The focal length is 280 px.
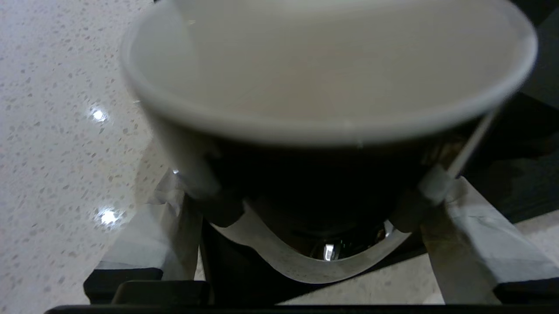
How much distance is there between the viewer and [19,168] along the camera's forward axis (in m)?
0.182

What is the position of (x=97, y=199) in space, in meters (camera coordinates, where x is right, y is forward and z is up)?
(-0.111, 0.171, -0.024)

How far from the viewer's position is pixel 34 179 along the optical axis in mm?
178

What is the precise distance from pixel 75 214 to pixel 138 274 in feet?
0.416

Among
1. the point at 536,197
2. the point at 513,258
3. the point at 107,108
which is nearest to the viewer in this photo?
the point at 513,258

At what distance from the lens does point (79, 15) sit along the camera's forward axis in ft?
0.765

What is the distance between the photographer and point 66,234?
16.4 centimetres

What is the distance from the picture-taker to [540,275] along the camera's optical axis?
2.68 inches

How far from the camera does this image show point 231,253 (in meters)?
0.156

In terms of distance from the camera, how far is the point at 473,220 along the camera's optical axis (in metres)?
0.086

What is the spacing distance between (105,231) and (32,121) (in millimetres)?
104

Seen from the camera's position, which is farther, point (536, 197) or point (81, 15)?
point (81, 15)

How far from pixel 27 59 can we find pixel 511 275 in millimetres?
312

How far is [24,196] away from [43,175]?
0.016m

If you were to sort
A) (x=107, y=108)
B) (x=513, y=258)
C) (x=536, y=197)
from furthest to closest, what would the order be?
(x=107, y=108) > (x=536, y=197) > (x=513, y=258)

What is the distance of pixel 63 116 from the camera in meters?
0.195

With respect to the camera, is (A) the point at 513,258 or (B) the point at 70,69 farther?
(B) the point at 70,69

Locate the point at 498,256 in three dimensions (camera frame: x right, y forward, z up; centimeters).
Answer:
(5.8, 7.4, -2.5)

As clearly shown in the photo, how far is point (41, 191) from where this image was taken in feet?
0.574

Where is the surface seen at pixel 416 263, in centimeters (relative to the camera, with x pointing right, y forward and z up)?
(7.2, 14.8, -5.4)

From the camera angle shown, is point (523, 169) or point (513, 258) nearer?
point (513, 258)
